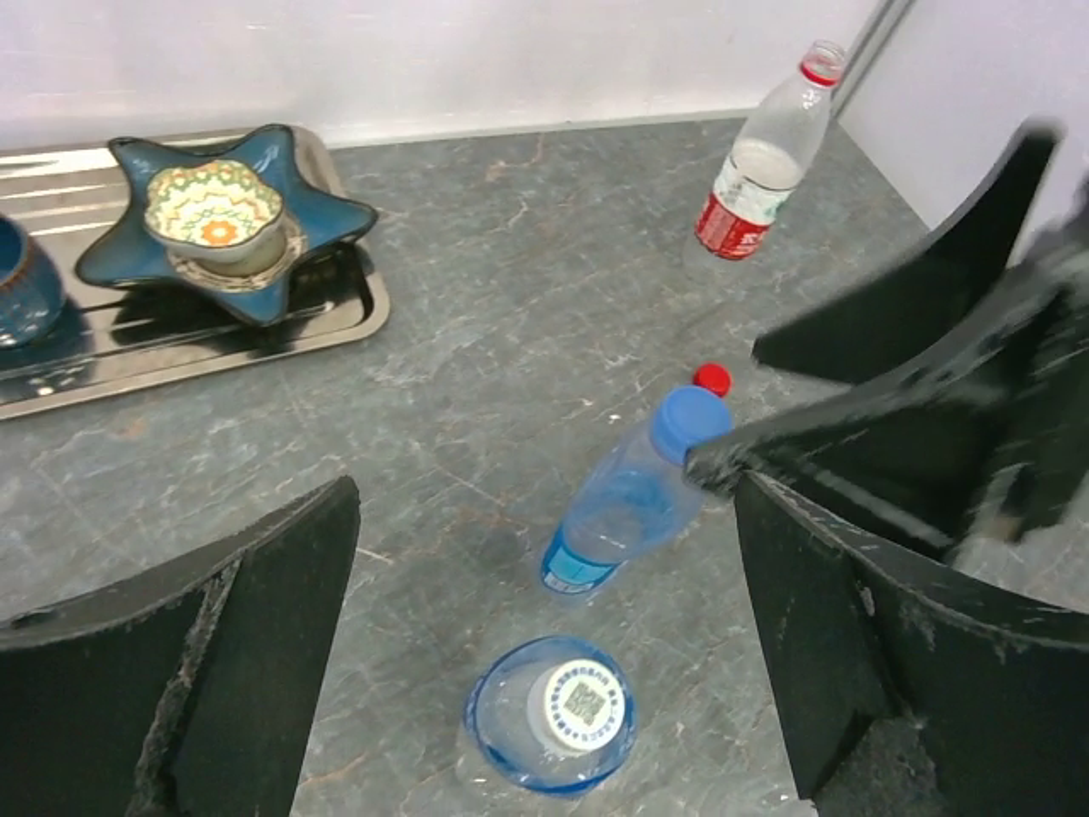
Query: In a mirror-image copy of this picture, where would the red-labelled bottle at (776, 145) be relative to the white cap at (584, 705): right or left?
Result: Left
Query: If both sat the same distance from one lamp, which of the white cap at (584, 705) or the red-labelled bottle at (776, 145) would cast the larger shadow?
Result: The red-labelled bottle
Query: If the red-labelled bottle at (776, 145) and the white cap at (584, 705) swapped places, would the red-labelled bottle at (776, 145) look bigger to the camera afterward?
Result: Yes
